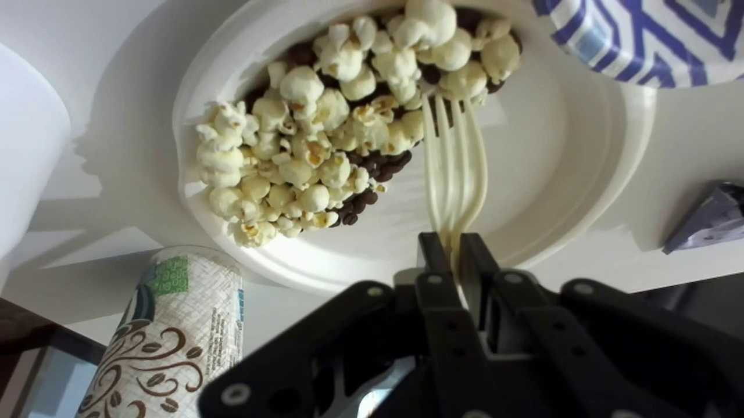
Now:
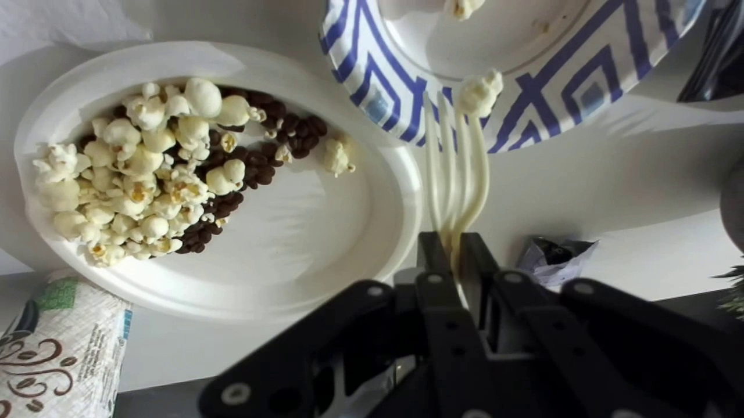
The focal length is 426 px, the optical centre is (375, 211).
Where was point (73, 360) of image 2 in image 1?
[199, 350]
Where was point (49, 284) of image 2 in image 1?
[158, 266]
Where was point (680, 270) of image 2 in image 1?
out of view
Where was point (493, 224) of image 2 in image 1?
[670, 170]
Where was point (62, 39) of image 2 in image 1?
out of view
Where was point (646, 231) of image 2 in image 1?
out of view
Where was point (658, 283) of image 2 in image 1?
out of view
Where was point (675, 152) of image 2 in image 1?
out of view
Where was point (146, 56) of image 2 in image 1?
out of view
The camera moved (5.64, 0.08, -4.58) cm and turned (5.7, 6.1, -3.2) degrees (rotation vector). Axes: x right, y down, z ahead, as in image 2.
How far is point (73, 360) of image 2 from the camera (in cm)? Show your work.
Same point in image 1: (199, 350)
Lens distortion: small
Corrected for the turn = (199, 350) rotated by (-5.7, -6.1, 3.2) degrees = (125, 395)
Shift in x = 125 − 73 = 52 px
Pixels from centre = 125 − 375 = -250 px
Depth = (focal length × move right − pixels from centre × move ahead) / shift = (426 × 5.64 − (-250) × (-4.58)) / 52 = (2402.64 − 1145) / 52 = 1257.64 / 52 = 24.2 cm
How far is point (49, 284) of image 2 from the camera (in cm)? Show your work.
Same point in image 1: (158, 266)
Lens distortion: small
Corrected for the turn = (158, 266) rotated by (-5.7, -6.1, 3.2) degrees = (89, 300)
Shift in x = 89 − 49 = 40 px
Pixels from centre = 89 − 375 = -286 px
Depth = (focal length × move right − pixels from centre × move ahead) / shift = (426 × 5.64 − (-286) × (-4.58)) / 40 = (2402.64 − 1309.88) / 40 = 1092.76 / 40 = 27.3 cm
